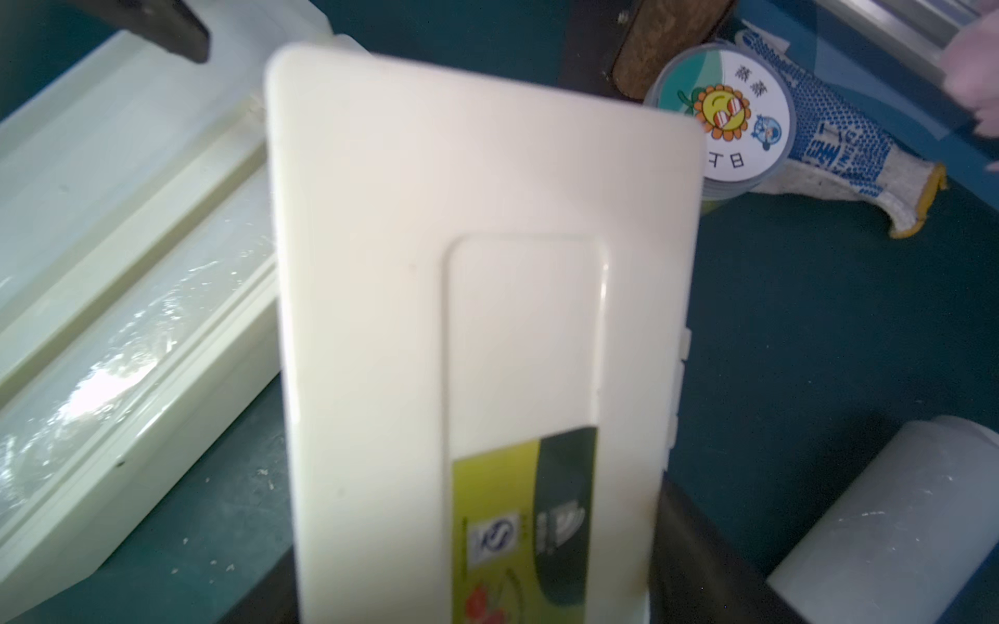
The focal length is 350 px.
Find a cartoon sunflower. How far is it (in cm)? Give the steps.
Location: (723, 107)
Edge pixels: (698, 94), (746, 129)
Size in the image = √((746 - 698)² + (129 - 94)²) = 59 px
True size ≈ 3.3 cm
Distance from the camera = focal length × true size / size in the image = 350 × 3.3 / 59 = 19.6 cm
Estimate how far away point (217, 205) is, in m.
0.200
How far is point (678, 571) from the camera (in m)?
0.070
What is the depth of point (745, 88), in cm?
20.2
